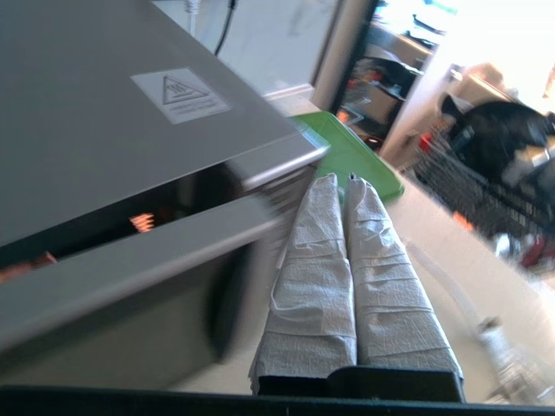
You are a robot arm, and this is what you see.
Seen from the camera, the spot at <148, 185> lies at a depth of 11 inches.
The direct distance between the spot at <140, 91> and the spot at <510, 121> works out to 47 inches.
The segment joining the spot at <272, 151> and the spot at <456, 112> has a length of 46 inches.
The range offset of the spot at <456, 112> beyond the spot at <283, 170> is 38 inches.
The straight-line distance between the spot at <283, 170> and the spot at <148, 185> is 5 inches.
